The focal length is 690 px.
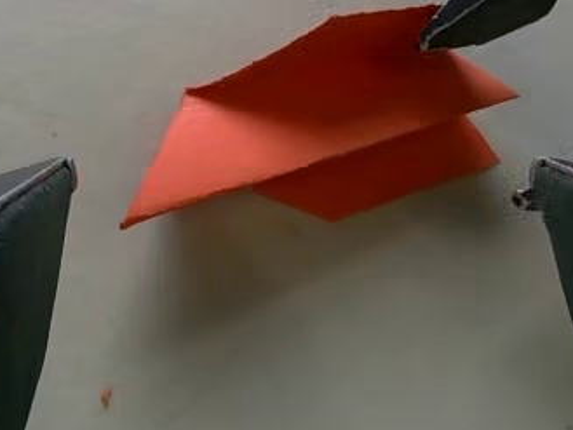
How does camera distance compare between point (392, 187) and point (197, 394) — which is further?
point (392, 187)

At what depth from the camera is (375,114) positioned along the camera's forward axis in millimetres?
203

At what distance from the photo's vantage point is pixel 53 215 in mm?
92

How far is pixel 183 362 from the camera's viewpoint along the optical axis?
0.165m

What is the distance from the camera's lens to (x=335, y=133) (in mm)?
195

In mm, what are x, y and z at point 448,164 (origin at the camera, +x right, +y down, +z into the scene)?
(52, -17, 225)

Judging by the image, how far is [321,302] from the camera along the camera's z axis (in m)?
0.187

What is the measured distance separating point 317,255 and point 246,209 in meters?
0.024

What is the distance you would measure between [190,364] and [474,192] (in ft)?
0.357

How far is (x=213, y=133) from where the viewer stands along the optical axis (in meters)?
0.184

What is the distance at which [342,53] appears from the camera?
20.4 centimetres

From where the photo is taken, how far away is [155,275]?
17.6cm

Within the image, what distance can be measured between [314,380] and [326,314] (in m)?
0.019

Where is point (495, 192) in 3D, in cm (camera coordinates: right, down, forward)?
(6.7, -0.8, 22.5)

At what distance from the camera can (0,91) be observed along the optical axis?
19.0cm

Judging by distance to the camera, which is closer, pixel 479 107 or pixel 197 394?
pixel 197 394

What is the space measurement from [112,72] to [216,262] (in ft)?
0.229

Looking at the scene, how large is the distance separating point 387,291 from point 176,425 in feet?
0.229

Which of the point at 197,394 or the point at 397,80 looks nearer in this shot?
the point at 197,394

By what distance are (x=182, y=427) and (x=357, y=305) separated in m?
0.058

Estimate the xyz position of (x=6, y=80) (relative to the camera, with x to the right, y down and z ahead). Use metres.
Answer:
(-0.081, -0.039, 0.192)
